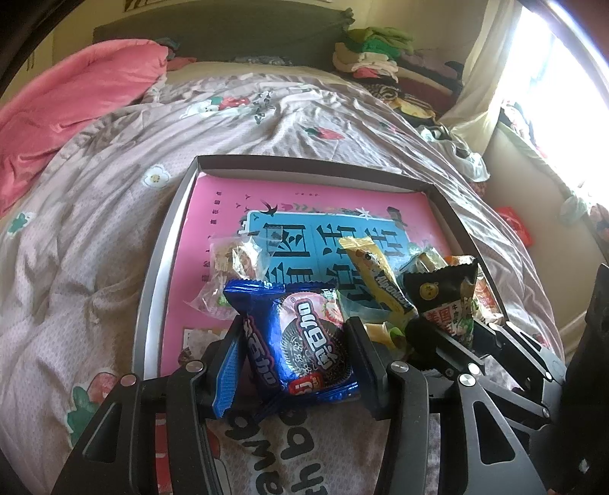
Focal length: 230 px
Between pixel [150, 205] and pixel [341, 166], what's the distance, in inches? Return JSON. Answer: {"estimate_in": 8.3}
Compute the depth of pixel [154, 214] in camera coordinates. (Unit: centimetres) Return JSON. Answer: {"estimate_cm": 18.0}
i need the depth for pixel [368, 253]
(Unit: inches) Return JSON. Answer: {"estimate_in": 6.4}
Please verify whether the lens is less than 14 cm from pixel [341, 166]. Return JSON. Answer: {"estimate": false}
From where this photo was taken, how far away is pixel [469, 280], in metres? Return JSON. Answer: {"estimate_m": 0.110}
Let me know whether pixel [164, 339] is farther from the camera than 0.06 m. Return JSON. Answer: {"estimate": true}
